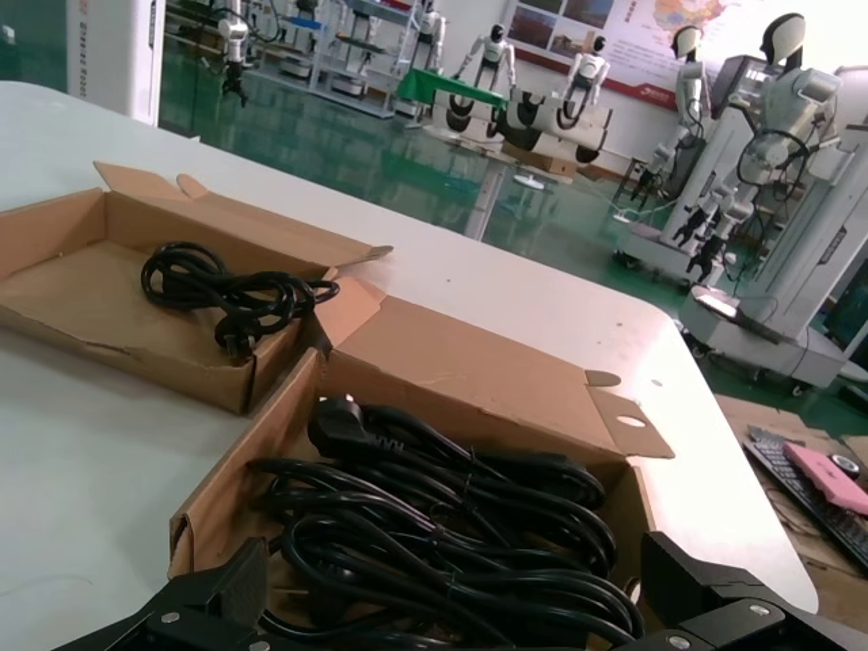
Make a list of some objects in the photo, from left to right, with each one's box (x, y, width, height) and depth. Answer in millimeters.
open cardboard box: [0, 163, 391, 249], 459 mm
coiled black power cable: [141, 241, 198, 118], 446 mm
open cardboard box: [170, 278, 501, 308], 424 mm
white humanoid robot: [218, 0, 30, 107], 2092 mm
coiled black power cable: [251, 400, 393, 250], 279 mm
metal shelf rack: [312, 0, 113, 118], 4530 mm
white humanoid robot: [338, 3, 43, 92], 4220 mm
green cloth: [397, 69, 112, 39], 3902 mm
white humanoid robot: [411, 0, 35, 73], 4310 mm
white humanoid robot: [453, 24, 64, 68], 4050 mm
open cardboard box: [502, 142, 77, 36], 1645 mm
white humanoid robot: [560, 37, 50, 77], 4020 mm
white humanoid robot: [632, 26, 77, 173], 2567 mm
white humanoid robot: [675, 14, 166, 269], 1797 mm
black computer keyboard: [743, 426, 125, 149], 1029 mm
pink box: [784, 443, 84, 72], 1098 mm

